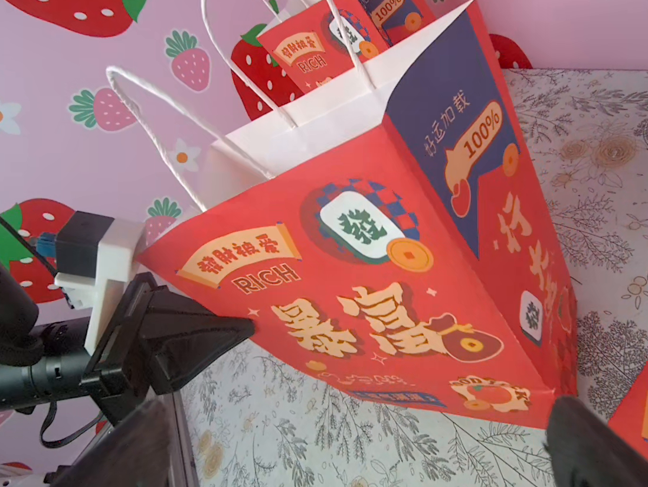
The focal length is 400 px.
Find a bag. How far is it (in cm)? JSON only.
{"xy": [376, 238], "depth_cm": 19.4}
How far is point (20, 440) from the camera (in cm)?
71.0
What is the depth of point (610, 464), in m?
0.07
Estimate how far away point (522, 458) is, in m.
0.32
